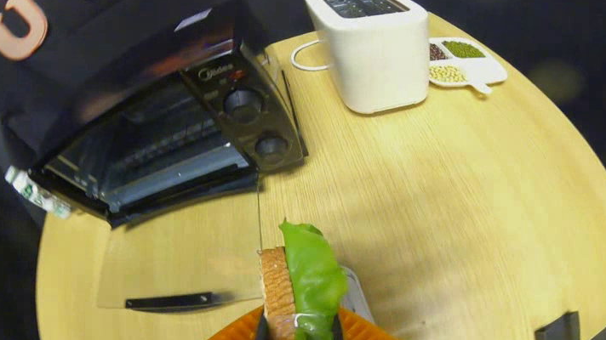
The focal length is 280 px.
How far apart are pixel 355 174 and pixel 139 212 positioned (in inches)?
11.67

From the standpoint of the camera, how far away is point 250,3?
0.519 metres

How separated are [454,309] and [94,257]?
511 mm

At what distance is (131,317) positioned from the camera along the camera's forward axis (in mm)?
276

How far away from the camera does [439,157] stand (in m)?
0.295

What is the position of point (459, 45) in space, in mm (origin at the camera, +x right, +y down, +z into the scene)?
(259, -248, 370)

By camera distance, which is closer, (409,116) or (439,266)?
(439,266)

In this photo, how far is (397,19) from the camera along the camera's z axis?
231 millimetres

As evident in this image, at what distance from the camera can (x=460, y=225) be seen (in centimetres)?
24.4

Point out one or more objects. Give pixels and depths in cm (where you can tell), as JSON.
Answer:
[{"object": "white slot toaster", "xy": [373, 45], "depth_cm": 25.8}, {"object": "toaster oven", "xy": [170, 127]}, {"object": "sandwich", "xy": [300, 305], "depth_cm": 11.7}, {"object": "wooden table", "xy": [468, 203], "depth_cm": 25.5}, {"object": "small white divided dish", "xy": [466, 63], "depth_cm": 34.3}]

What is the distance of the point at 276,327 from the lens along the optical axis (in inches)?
4.32

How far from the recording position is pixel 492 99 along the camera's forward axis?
12.50 inches

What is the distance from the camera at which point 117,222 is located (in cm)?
33.9

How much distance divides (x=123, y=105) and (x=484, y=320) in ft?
1.316

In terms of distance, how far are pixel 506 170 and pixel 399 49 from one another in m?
0.195

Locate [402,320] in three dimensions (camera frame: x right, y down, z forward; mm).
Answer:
(92, 155, 207)

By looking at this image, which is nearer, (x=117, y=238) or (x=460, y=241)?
(x=460, y=241)

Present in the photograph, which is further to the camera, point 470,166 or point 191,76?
point 470,166
